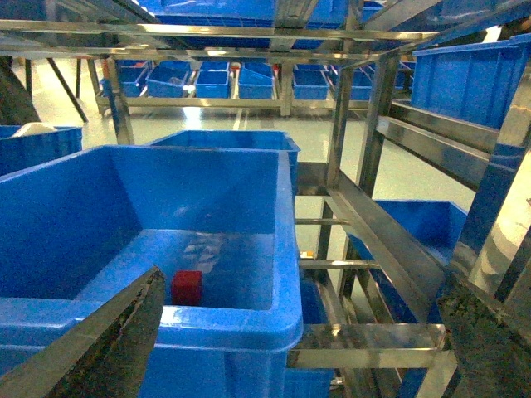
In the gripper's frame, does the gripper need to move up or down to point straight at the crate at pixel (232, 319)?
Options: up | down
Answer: down
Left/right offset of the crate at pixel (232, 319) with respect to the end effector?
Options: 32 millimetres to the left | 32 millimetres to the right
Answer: 32 millimetres to the left
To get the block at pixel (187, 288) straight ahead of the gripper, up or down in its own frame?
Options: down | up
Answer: down
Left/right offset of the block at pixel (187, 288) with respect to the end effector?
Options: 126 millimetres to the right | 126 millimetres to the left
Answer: 126 millimetres to the left
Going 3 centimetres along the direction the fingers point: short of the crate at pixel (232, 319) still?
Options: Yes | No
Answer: Yes
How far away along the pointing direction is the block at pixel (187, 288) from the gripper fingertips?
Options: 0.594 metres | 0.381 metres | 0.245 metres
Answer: 0.245 metres
